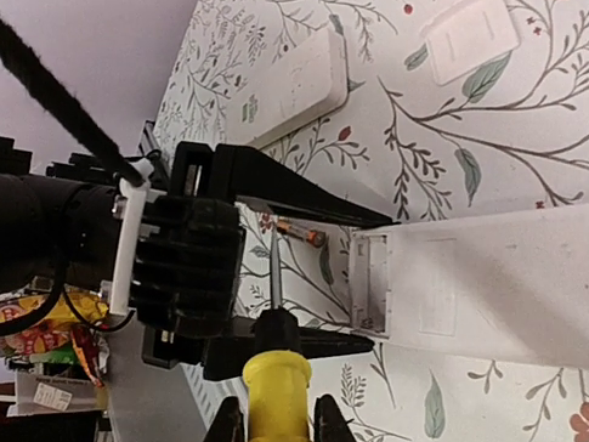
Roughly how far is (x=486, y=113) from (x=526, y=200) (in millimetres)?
45

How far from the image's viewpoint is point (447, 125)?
0.606 feet

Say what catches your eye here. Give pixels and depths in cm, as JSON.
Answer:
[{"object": "yellow-handled screwdriver", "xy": [276, 380], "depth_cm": 9.8}]

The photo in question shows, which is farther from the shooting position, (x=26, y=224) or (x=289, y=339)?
(x=26, y=224)

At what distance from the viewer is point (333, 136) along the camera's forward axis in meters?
0.255

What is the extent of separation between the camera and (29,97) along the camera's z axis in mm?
548

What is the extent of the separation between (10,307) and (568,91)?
852 millimetres

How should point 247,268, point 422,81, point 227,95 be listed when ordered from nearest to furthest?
point 422,81 < point 247,268 < point 227,95

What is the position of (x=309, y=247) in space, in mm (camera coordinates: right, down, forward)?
(9, 16, 262)

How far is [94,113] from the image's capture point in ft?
2.014

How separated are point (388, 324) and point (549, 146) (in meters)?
0.103

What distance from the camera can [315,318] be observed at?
248 millimetres

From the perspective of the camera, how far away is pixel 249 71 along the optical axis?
1.191 feet

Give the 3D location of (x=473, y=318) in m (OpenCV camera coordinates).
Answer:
(0.068, 0.038, 0.146)

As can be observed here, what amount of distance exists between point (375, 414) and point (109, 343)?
24.90 inches

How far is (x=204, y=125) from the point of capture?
1.429 ft

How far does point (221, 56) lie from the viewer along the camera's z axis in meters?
0.426

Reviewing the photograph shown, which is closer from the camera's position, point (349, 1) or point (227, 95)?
point (349, 1)
